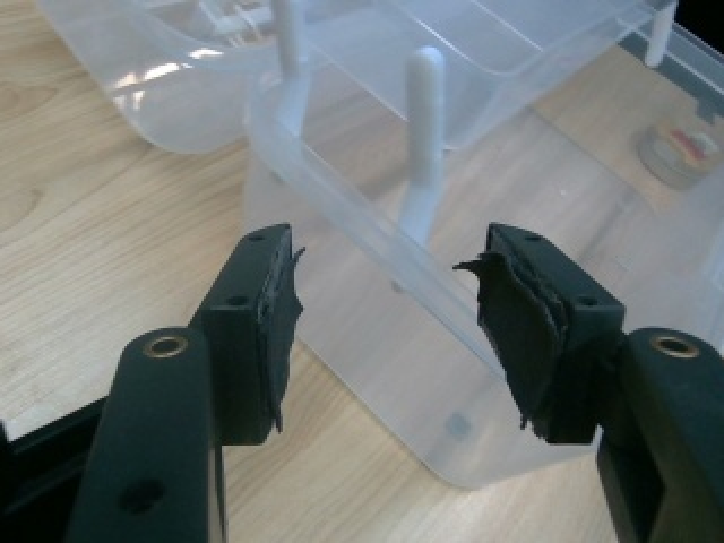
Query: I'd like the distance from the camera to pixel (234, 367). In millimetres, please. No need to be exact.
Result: 80 millimeters
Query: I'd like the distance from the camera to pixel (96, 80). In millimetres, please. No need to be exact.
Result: 289 millimeters
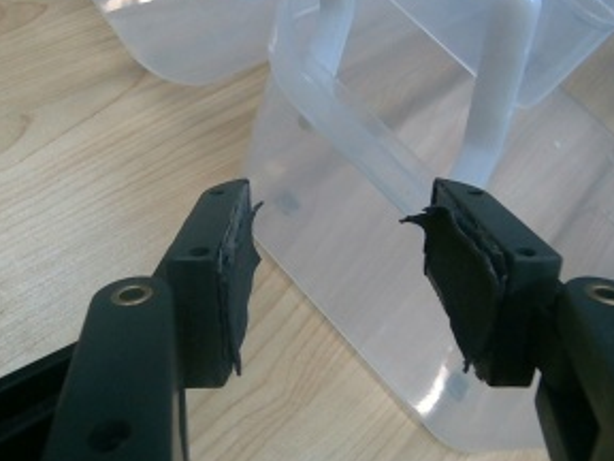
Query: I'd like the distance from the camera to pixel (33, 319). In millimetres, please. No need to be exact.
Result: 177 millimeters
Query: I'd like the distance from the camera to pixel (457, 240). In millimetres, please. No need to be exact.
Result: 95 millimeters
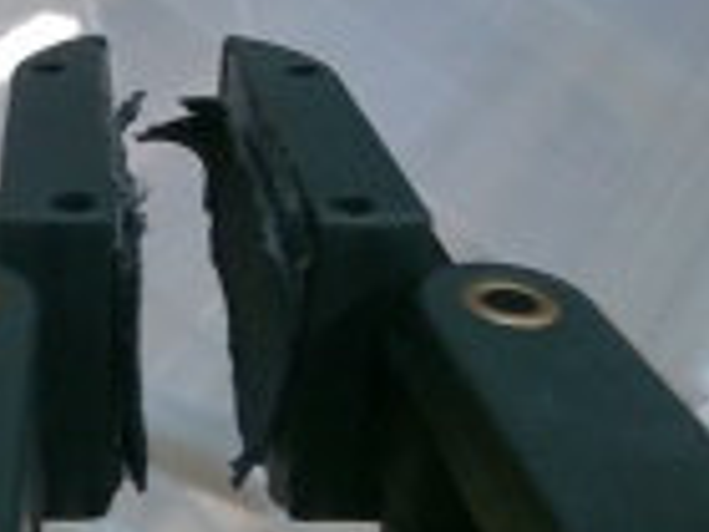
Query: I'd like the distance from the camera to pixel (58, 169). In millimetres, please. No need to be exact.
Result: 87 millimeters
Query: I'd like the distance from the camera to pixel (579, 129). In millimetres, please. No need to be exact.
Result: 419 millimeters
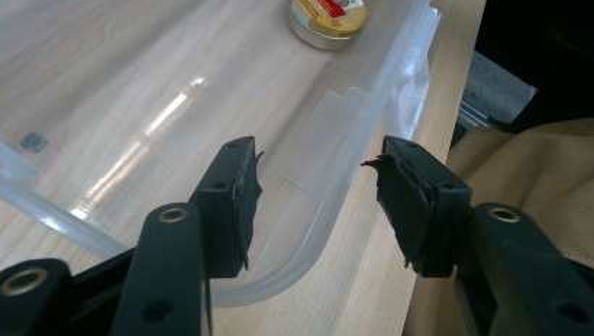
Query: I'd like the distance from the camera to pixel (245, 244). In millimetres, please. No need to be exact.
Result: 86 millimeters
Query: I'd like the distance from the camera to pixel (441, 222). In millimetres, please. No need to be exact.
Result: 80 millimeters
